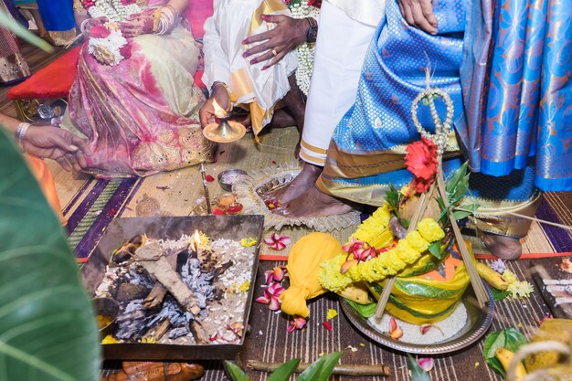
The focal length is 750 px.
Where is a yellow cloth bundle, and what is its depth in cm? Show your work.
Position in the image: (307, 271)
Edges: (290, 314), (323, 233)
Span in pixels = sqrt((323 - 290)^2 + (314 - 233)^2) = 87 px
Real span: about 24.3 cm
Distance = focal length * real span / span in pixels = 750 * 24.3 / 87 = 209.5 cm
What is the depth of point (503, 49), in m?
1.86
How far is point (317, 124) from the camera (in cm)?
245.3
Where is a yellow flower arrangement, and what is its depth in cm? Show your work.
Position in the image: (383, 260)
Edges: (322, 285), (443, 232)
Span in pixels = sqrt((443 - 322)^2 + (285 - 232)^2) = 132 px
Real span: about 32.5 cm
Distance = focal length * real span / span in pixels = 750 * 32.5 / 132 = 184.7 cm
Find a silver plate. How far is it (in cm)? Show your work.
Position in the image: (446, 346)
Edges: (358, 330), (492, 322)
Span in pixels = sqrt((492 - 358)^2 + (330 - 322)^2) = 134 px
Real span: about 33.3 cm
Distance = focal length * real span / span in pixels = 750 * 33.3 / 134 = 186.4 cm
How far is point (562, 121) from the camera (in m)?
1.90
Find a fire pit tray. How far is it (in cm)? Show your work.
Position in the image: (171, 233)
Edges: (129, 359), (202, 216)
Span in pixels = sqrt((202 - 129)^2 + (359 - 216)^2) = 161 px
Real span: about 45.0 cm
Distance = focal length * real span / span in pixels = 750 * 45.0 / 161 = 209.6 cm
